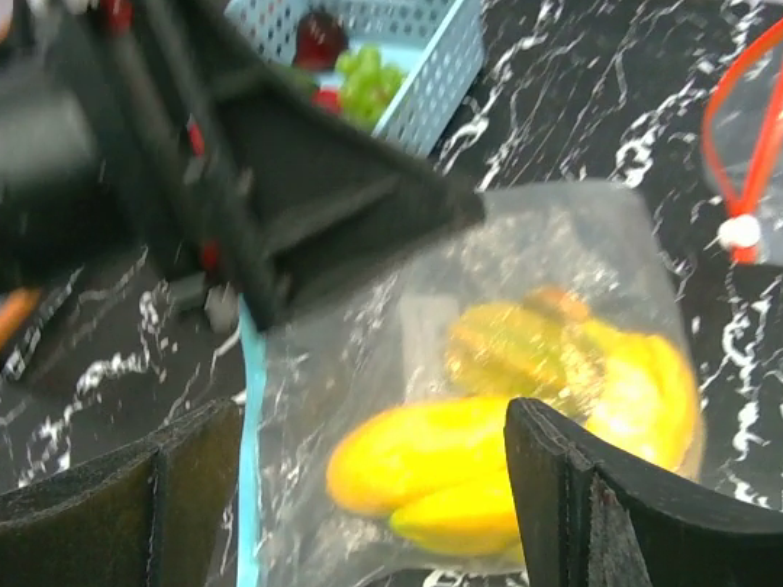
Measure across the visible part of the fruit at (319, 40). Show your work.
Physical span ≈ 4.4 cm
Endpoints: (298, 38), (347, 43)
Span in the image = √((347 - 298)² + (43 - 38)²) = 49 px
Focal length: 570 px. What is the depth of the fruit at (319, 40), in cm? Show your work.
Distance = focal length × physical span / span in the image = 570 × 4.4 / 49 = 51.2 cm
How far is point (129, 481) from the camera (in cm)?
9.2
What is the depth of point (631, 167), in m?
0.41
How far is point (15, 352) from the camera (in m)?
0.49
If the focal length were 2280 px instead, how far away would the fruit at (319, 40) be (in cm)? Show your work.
Distance = focal length × physical span / span in the image = 2280 × 4.4 / 49 = 204.7 cm
